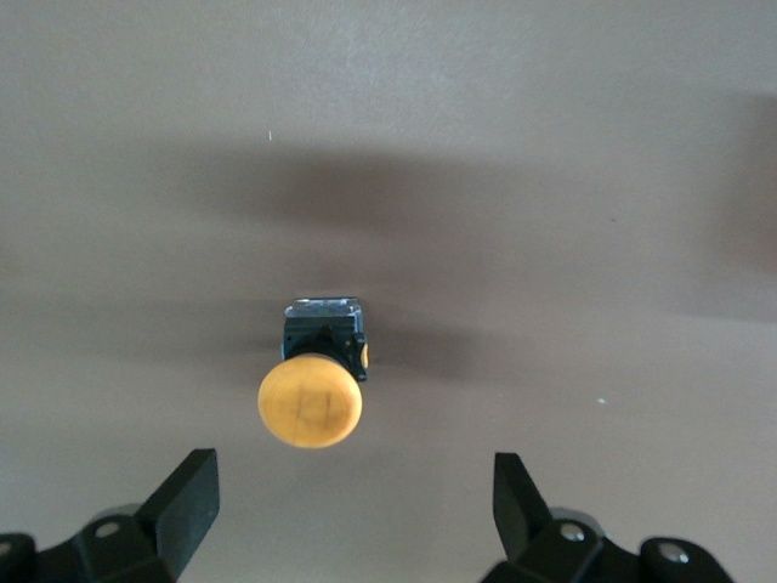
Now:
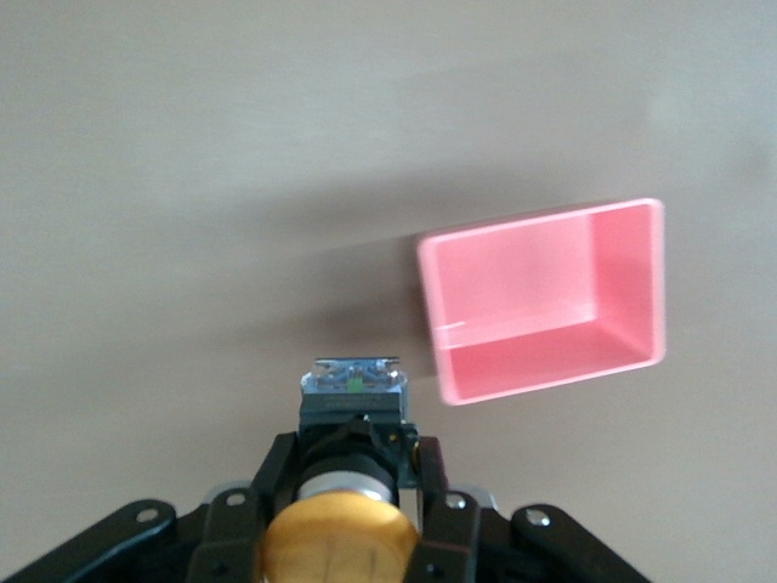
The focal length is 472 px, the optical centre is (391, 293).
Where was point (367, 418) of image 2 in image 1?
moved
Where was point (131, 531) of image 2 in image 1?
on the gripper
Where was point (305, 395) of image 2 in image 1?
moved
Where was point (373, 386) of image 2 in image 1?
moved
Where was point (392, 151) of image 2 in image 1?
out of view
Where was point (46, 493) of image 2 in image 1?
[217, 332]
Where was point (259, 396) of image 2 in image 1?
[565, 280]
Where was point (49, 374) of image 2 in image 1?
[290, 152]
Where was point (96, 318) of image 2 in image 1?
[396, 84]
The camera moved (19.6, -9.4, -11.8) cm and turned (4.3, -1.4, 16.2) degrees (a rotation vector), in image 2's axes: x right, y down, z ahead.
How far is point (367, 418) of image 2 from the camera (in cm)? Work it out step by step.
In image 1: it moved, so can't triangulate
Estimated depth ≈ 15.1 cm
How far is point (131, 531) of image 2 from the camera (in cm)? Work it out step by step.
In image 1: it moves with the camera, so can't triangulate
Estimated depth ≈ 10.3 cm
